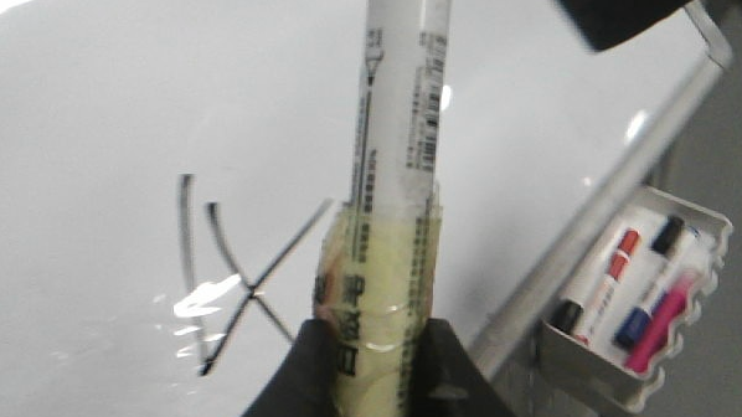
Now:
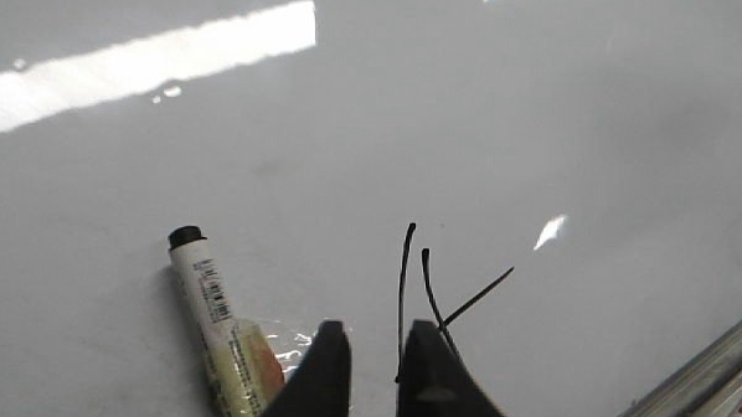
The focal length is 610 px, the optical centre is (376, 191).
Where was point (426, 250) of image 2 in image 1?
[213, 204]
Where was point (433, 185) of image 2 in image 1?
[211, 120]
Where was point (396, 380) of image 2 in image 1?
[202, 374]
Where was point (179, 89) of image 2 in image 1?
out of view
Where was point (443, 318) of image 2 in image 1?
[253, 281]
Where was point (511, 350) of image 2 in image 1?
hidden
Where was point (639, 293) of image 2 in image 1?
[481, 193]
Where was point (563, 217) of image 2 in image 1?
hidden
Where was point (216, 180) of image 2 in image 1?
out of view
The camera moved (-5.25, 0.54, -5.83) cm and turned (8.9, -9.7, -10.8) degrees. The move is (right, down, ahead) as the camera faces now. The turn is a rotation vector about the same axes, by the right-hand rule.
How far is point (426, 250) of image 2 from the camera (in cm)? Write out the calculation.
Same point in image 1: (213, 204)
Lens distortion: small
With the camera's turn undone = (213, 204) rotated by (-8.9, 9.7, 10.8) degrees = (310, 277)
Parallax in x = 310 - 426 = -116 px
Pixels from centre = 310 - 376 = -66 px
Depth = (focal length * move right - pixels from centre * move ahead) / parallax = (610 * (-5.25) - (-66) * (-5.83)) / (-116) = (-3202.5 - 384.78) / (-116) = -3587.28 / (-116) = 30.9 cm
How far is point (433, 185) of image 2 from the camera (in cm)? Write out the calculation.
Same point in image 1: (211, 120)
Lens distortion: small
With the camera's turn undone = (211, 120) rotated by (-8.9, 9.7, 10.8) degrees = (325, 196)
Parallax in x = 325 - 433 = -108 px
Pixels from centre = 325 - 376 = -51 px
Depth = (focal length * move right - pixels from centre * move ahead) / parallax = (610 * (-5.25) - (-51) * (-5.83)) / (-108) = (-3202.5 - 297.33) / (-108) = -3499.83 / (-108) = 32.4 cm
